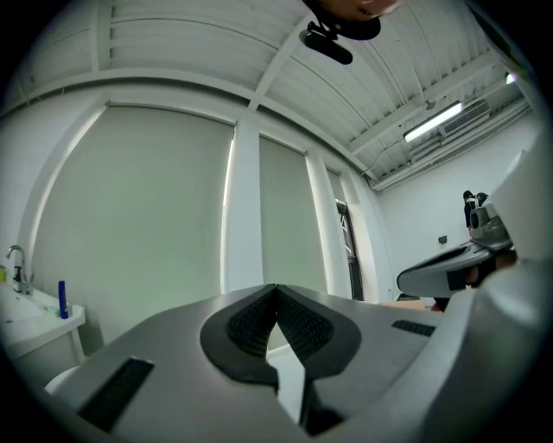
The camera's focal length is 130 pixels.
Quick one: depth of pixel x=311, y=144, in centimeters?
161.6 centimeters
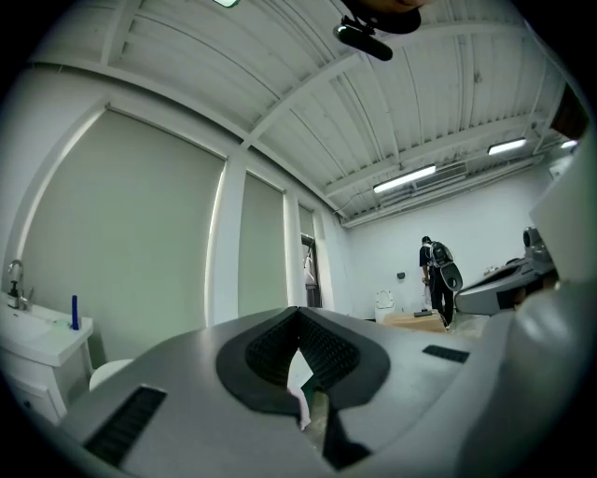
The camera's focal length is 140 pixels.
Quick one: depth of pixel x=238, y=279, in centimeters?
130.1 centimeters
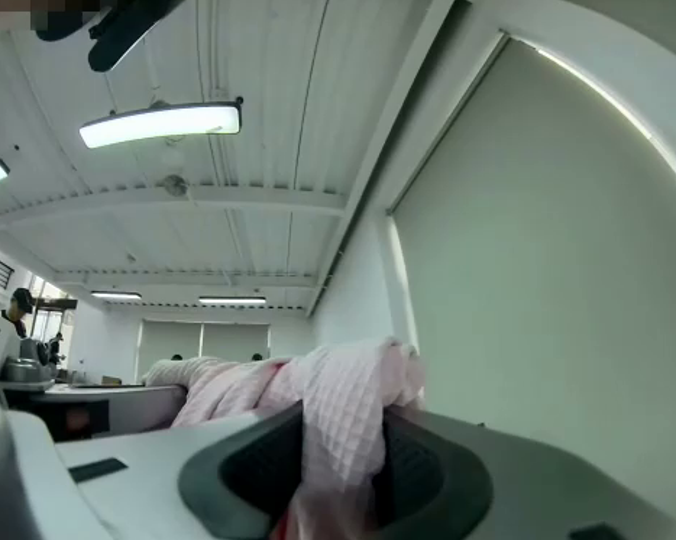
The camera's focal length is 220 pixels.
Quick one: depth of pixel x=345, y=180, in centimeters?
206.2 centimeters
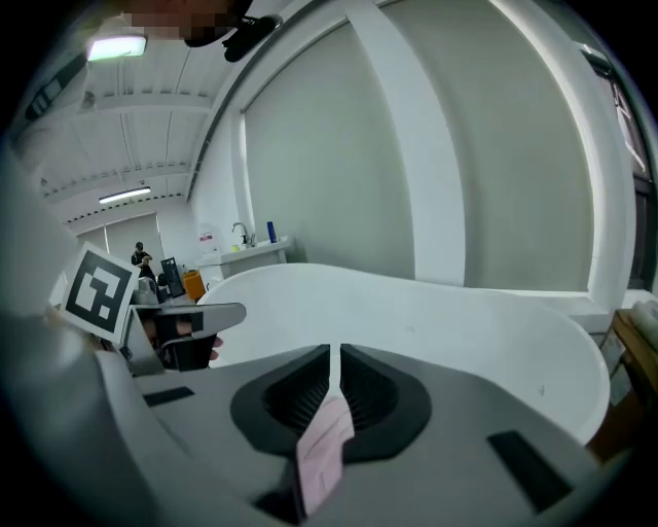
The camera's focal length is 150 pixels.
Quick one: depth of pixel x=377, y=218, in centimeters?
83.4 centimeters
